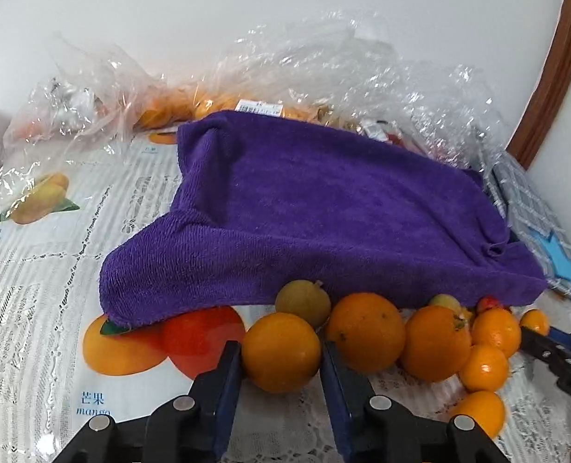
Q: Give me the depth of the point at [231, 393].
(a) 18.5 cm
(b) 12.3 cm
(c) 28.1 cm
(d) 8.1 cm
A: (d)
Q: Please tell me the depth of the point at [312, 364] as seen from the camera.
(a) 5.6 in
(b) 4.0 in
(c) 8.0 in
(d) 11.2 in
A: (b)
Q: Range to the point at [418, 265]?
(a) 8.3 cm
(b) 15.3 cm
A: (b)
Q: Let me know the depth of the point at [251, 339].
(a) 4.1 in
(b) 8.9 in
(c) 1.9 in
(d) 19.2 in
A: (a)
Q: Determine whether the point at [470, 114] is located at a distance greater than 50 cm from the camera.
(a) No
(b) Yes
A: (a)
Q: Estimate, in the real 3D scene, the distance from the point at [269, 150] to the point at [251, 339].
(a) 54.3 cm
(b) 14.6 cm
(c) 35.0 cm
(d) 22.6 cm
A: (d)
